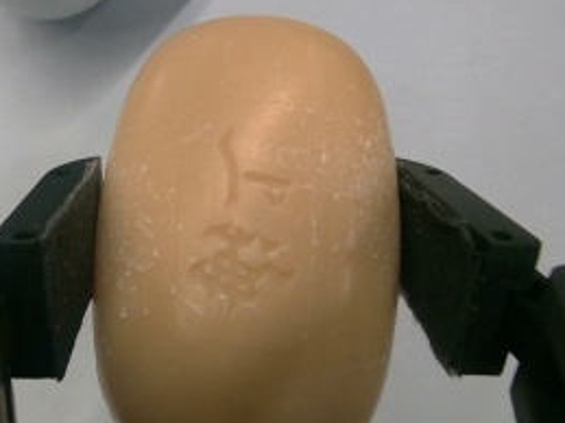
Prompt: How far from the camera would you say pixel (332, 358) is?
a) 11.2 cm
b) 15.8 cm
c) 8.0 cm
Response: c

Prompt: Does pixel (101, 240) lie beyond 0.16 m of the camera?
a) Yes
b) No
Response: b

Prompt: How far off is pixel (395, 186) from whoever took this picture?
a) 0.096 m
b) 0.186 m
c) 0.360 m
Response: a

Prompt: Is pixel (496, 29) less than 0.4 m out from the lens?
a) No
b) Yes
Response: b

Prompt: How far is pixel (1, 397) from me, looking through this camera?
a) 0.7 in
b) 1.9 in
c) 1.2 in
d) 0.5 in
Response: b

